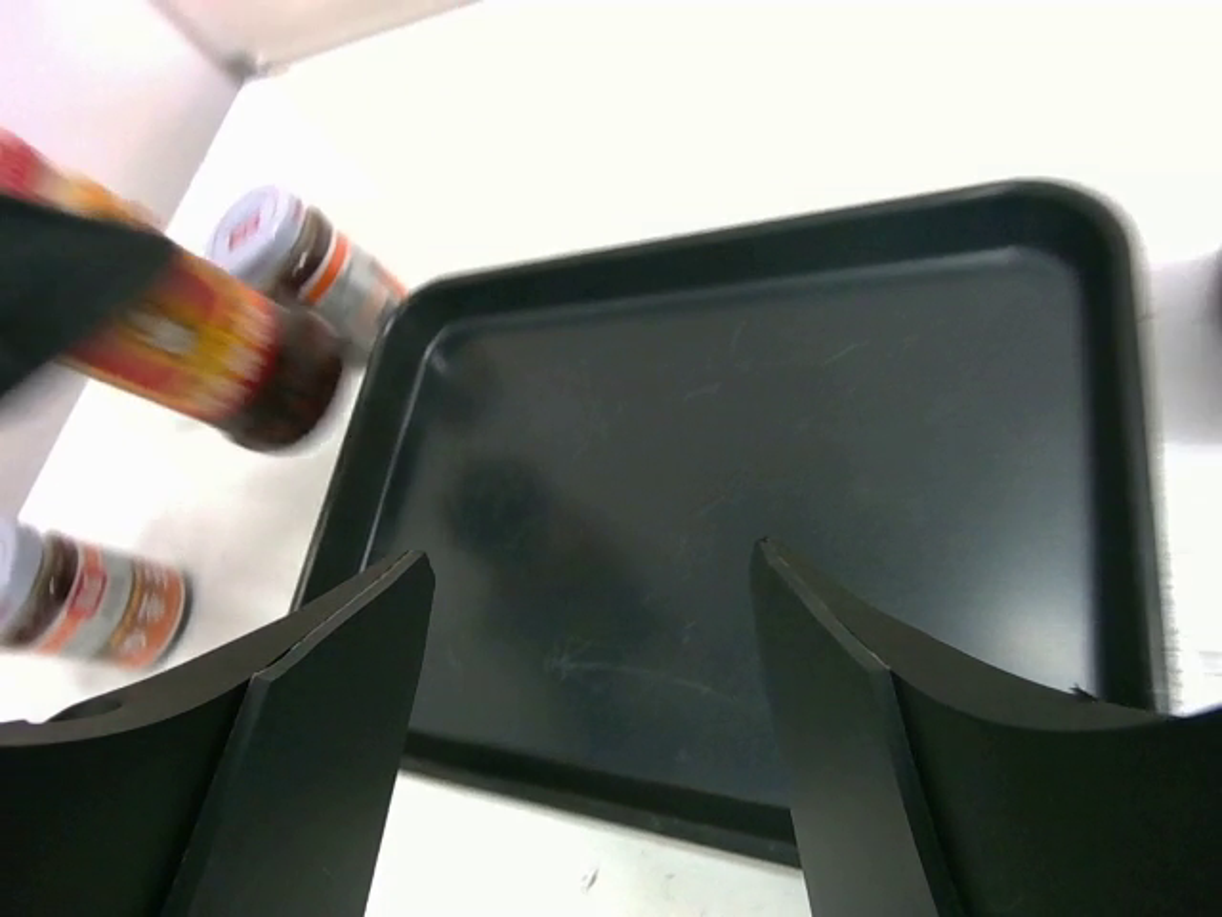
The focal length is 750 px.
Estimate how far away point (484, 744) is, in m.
0.307
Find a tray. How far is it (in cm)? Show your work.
Position in the image: (764, 421)
Edges: (683, 240), (790, 861)
Size in the image = √((790 − 683)² + (861 − 240)²) = 630 px
Real size ≈ 24.6 cm
Distance from the camera = focal length × real size / size in the image = 750 × 24.6 / 630 = 29.3 cm
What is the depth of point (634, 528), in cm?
31.6
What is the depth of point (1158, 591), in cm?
20.5
